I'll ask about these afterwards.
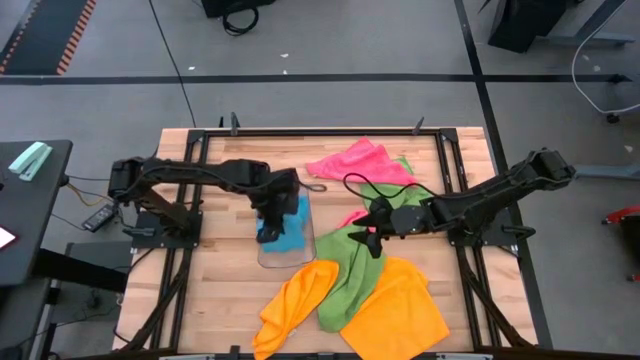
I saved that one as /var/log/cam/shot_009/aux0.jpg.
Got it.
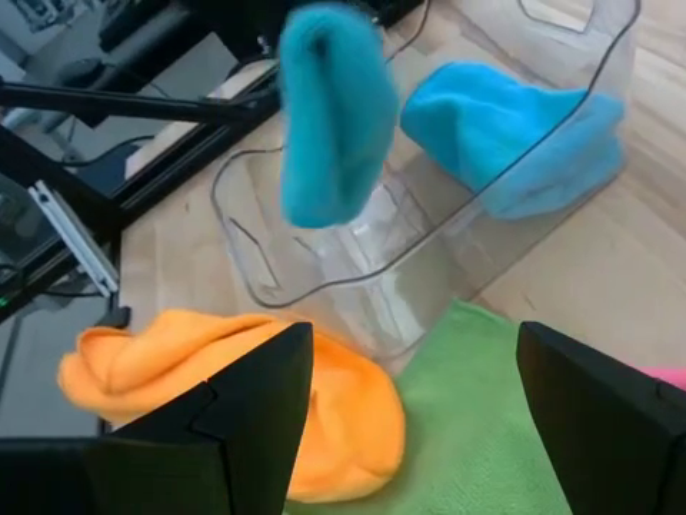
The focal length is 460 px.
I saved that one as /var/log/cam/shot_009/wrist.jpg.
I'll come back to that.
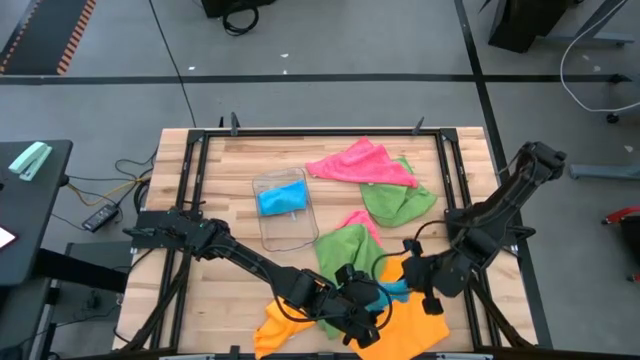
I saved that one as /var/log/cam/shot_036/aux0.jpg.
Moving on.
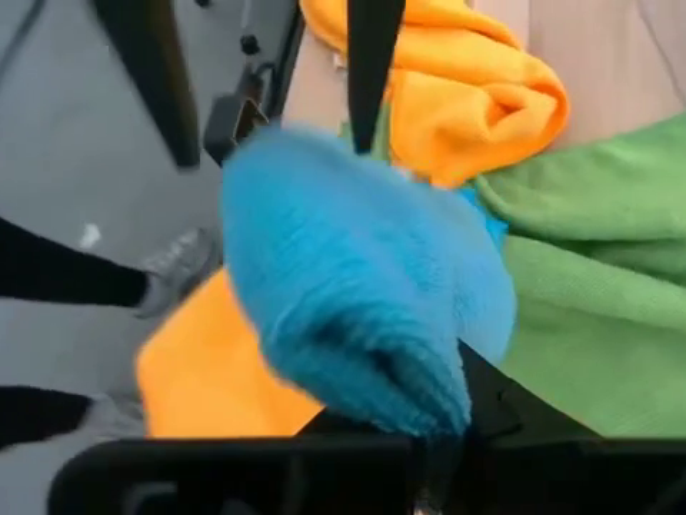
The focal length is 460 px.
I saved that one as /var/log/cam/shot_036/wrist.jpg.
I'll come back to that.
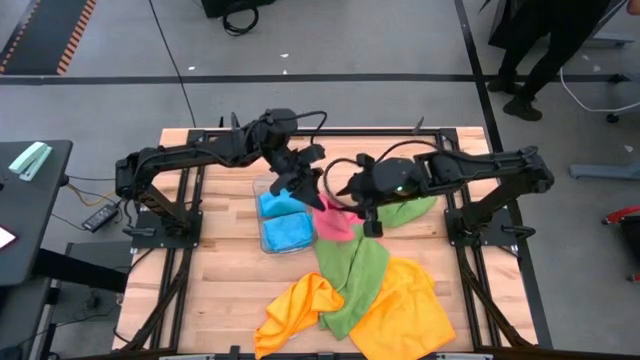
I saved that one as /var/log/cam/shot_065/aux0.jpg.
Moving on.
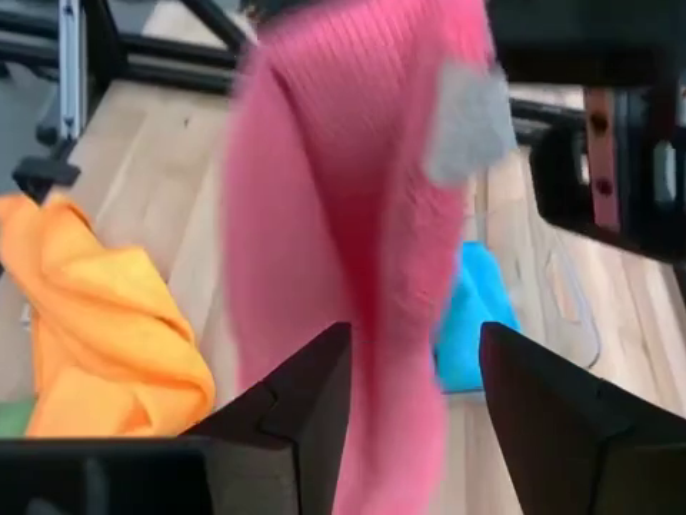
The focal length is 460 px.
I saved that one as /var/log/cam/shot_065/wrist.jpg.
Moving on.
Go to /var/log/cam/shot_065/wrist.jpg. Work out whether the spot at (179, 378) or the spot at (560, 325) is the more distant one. the spot at (560, 325)
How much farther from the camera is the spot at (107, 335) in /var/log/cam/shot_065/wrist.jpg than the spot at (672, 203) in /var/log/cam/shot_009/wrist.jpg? 14.9 cm
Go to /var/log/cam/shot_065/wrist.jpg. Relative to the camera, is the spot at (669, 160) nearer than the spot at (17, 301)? yes
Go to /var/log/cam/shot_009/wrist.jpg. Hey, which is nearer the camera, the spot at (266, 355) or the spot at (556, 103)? the spot at (266, 355)
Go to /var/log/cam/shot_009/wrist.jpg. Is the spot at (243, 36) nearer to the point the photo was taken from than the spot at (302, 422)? no
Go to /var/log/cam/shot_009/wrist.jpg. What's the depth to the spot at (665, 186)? around 26.8 cm
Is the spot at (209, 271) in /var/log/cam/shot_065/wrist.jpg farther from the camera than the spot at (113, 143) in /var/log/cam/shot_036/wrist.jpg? no
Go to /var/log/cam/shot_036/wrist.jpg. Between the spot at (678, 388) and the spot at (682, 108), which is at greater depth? the spot at (682, 108)
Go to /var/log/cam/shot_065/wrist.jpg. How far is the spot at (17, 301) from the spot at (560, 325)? around 53.6 cm
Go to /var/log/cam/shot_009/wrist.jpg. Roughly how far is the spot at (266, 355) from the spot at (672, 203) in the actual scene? around 27.8 cm
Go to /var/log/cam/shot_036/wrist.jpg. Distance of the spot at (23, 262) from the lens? around 93.0 cm
